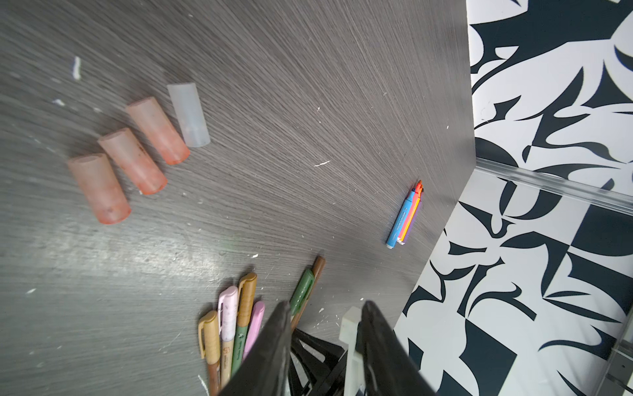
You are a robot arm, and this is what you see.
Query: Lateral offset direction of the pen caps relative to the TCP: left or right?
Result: Left
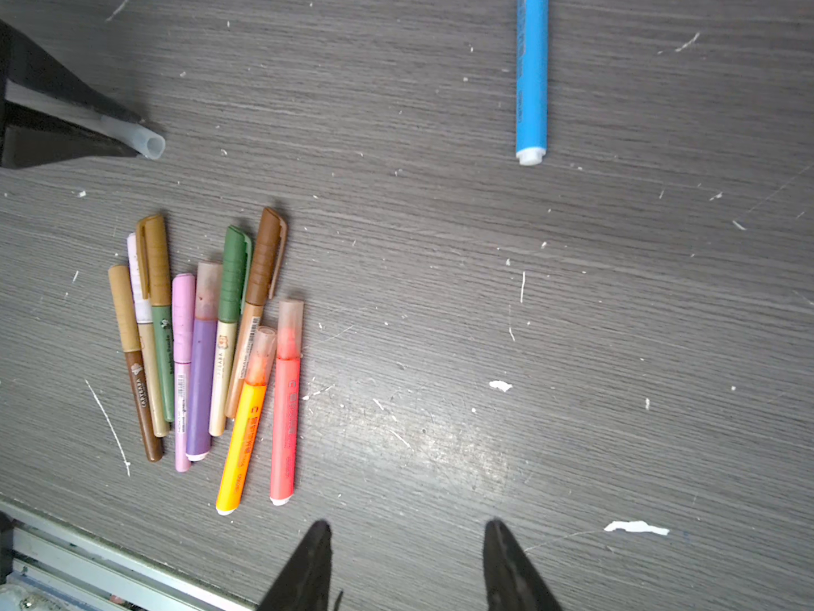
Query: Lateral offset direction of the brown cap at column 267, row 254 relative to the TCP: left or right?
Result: Left
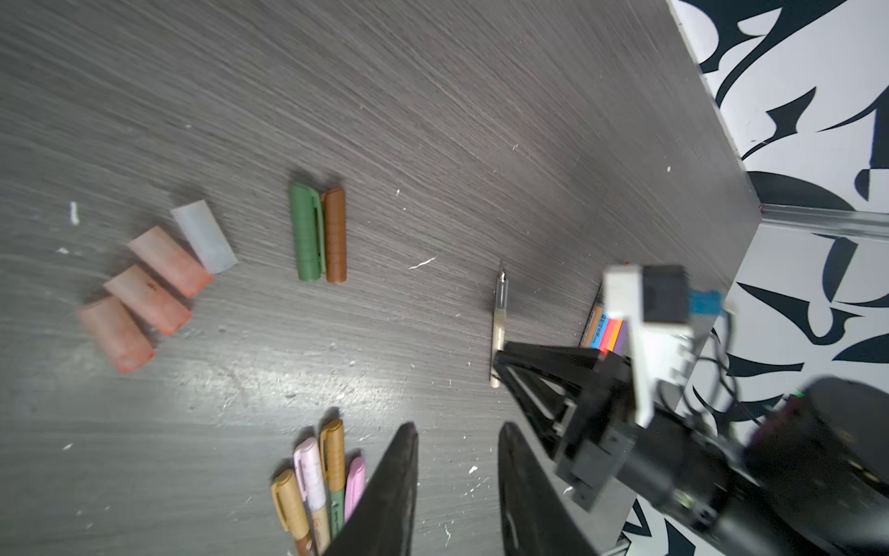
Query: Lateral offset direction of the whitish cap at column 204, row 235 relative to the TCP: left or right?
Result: Left
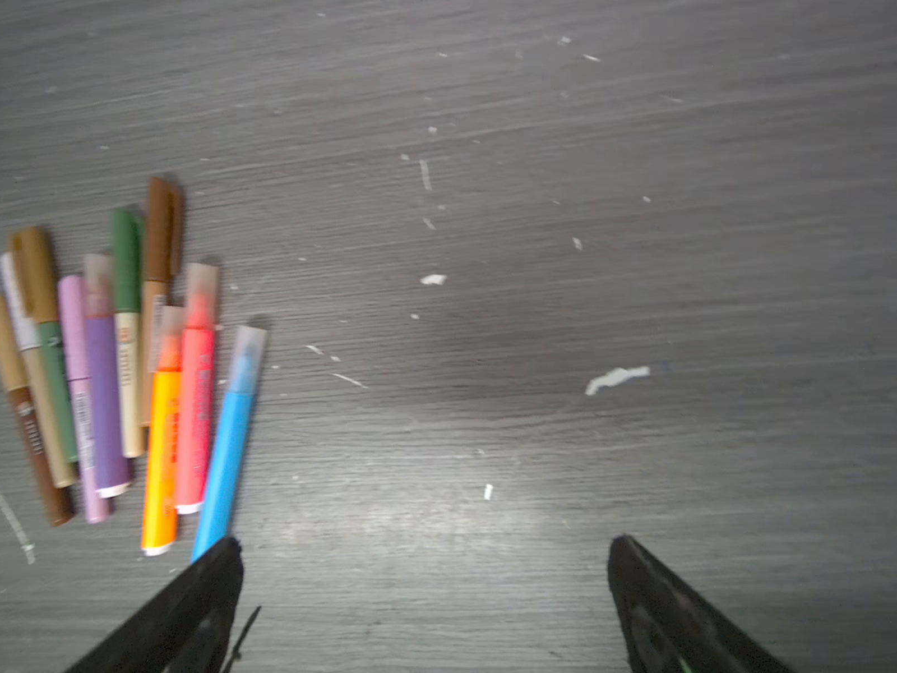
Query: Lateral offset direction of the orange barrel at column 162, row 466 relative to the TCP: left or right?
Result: Left
